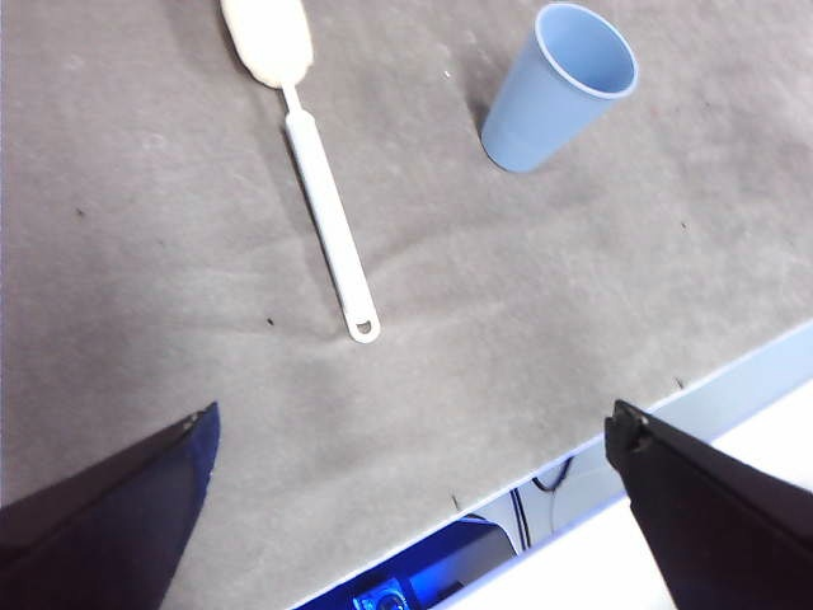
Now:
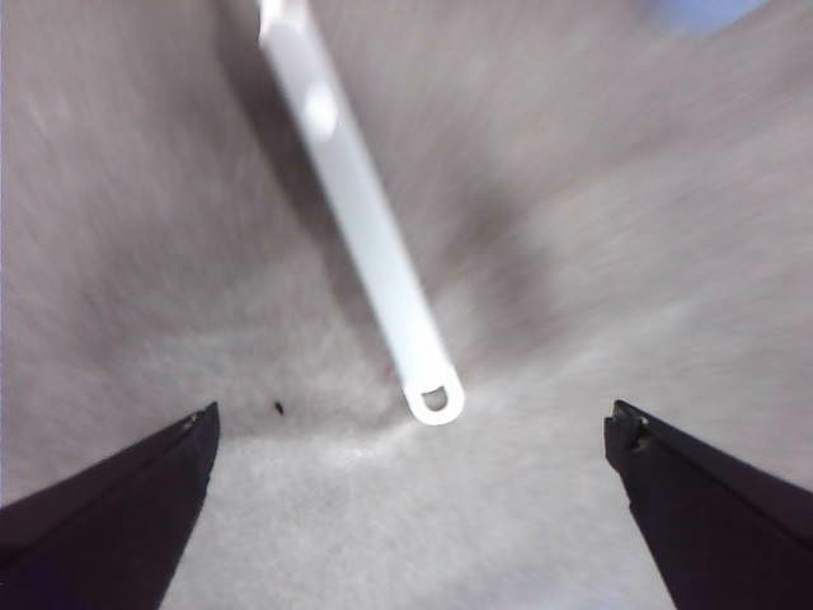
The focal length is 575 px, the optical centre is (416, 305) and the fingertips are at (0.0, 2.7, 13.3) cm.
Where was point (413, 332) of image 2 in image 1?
[355, 289]
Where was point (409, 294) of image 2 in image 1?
[354, 267]
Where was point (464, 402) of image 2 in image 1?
[380, 332]
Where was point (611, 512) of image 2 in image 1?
[461, 409]
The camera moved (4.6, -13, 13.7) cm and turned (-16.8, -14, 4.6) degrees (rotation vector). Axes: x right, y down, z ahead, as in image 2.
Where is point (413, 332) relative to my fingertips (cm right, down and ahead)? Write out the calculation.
In image 1: (355, 289)
Lens distortion: small
With the camera's turn undone = (355, 289) rotated by (16.8, 14, -4.6) degrees = (489, 112)
Parallax in y = 112 − 332 = -220 px
Pixels from centre = 112 − 305 = -193 px
Depth = (focal length × move down − pixels from centre × move ahead) ÷ parallax = (575 × (-13) − (-193) × 13.7) ÷ (-220) = (-7475 − (-2644.1)) ÷ (-220) = -4830.9 ÷ (-220) = 22.0 cm
Right of the camera = (x − centre x) × depth ÷ focal length = (413 − 416) × 22.0 ÷ 575 = -0.1 cm
Down from the camera = (y − centre y) × depth ÷ focal length = (332 − 305) × 22.0 ÷ 575 = 1.0 cm
Offset = (right, down, depth) − fingertips = (-0.1, 1.0, 22.0) − (0.0, 2.7, 13.3) = (-0.1, -1.7, 8.7) cm
Would the fingertips close on that exact spot? no
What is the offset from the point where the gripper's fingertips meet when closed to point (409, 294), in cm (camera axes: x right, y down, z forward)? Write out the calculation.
In image 1: (354, 267)
Lens distortion: small
With the camera's turn undone = (354, 267) rotated by (16.8, 14, -4.6) degrees = (486, 88)
Parallax in y = 88 − 294 = -206 px
Pixels from centre = 88 − 305 = -217 px
Depth = (focal length × move down − pixels from centre × move ahead) ÷ parallax = (575 × (-13) − (-217) × 13.7) ÷ (-206) = (-7475 − (-2972.9)) ÷ (-206) = -4502.1 ÷ (-206) = 21.9 cm
Right of the camera = (x − centre x) × depth ÷ focal length = (409 − 416) × 21.9 ÷ 575 = -0.3 cm
Down from the camera = (y − centre y) × depth ÷ focal length = (294 − 305) × 21.9 ÷ 575 = -0.4 cm
Offset = (right, down, depth) − fingertips = (-0.3, -0.4, 21.9) − (0.0, 2.7, 13.3) = (-0.3, -3.1, 8.6) cm
Would the fingertips close on that exact spot? no
